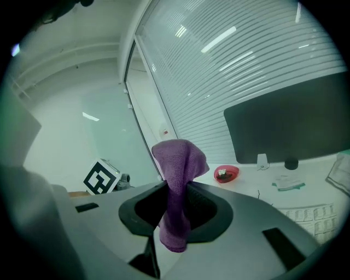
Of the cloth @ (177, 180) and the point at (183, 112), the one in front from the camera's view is the cloth @ (177, 180).
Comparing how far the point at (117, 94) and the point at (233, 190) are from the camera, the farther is the point at (117, 94).
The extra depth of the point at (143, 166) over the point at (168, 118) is 77.3 centimetres.
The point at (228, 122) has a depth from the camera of 28.6 centimetres.
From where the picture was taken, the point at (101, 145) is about 110.7 centimetres away.
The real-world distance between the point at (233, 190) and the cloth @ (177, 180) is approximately 25.1 centimetres.
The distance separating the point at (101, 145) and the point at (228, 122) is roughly 167.5 centimetres.
